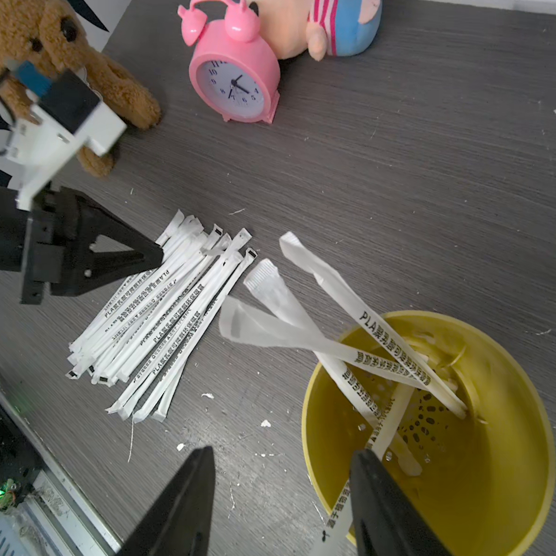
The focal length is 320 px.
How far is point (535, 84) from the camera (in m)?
0.330
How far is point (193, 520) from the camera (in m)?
0.075
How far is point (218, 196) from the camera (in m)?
0.423
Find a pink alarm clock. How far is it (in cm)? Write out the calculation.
Pixel: (233, 69)
Endpoints: (189, 69), (274, 53)
Size in the image = √((274 − 189)² + (69 − 53)²) = 86 px
Real size ≈ 10.0 cm
Distance = focal length × real size ÷ size in the image = 320 × 10.0 ÷ 86 = 37.2 cm
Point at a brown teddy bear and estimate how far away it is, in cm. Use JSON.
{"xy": [18, 30], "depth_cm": 33.3}
